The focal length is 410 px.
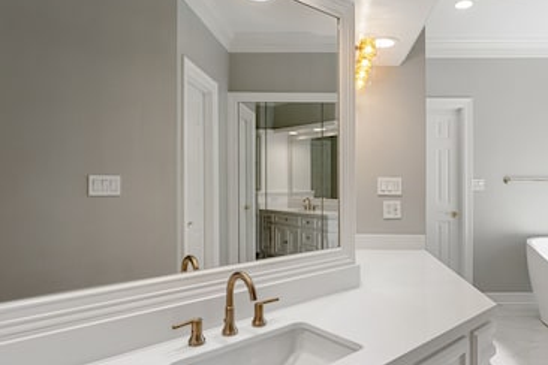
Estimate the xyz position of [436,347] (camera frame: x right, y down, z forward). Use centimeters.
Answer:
(45, 46, 106)

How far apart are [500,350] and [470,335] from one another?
200 centimetres

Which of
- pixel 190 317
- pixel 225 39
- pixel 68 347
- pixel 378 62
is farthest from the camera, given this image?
pixel 378 62

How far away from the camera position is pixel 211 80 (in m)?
1.37

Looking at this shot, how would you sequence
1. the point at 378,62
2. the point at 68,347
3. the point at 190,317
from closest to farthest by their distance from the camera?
the point at 68,347 → the point at 190,317 → the point at 378,62

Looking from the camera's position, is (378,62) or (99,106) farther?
(378,62)

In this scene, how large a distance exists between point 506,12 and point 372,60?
177 cm

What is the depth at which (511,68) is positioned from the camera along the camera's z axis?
368 centimetres

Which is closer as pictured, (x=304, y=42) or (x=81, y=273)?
(x=81, y=273)

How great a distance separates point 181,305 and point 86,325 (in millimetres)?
233

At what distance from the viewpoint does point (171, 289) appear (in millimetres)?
1196

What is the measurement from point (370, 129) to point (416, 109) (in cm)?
32

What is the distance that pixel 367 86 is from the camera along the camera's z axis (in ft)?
8.28

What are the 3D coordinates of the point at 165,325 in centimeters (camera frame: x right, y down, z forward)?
(-27, 38, 116)

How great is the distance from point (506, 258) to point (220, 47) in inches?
139

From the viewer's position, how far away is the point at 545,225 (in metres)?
3.57

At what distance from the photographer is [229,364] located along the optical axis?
1.11 meters

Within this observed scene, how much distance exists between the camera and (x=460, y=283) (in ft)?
5.21

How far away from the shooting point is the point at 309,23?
157cm

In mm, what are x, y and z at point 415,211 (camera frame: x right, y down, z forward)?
(897, 183, 2441)

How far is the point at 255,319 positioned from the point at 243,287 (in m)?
0.12

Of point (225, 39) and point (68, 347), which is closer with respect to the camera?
point (68, 347)

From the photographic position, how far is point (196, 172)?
131cm
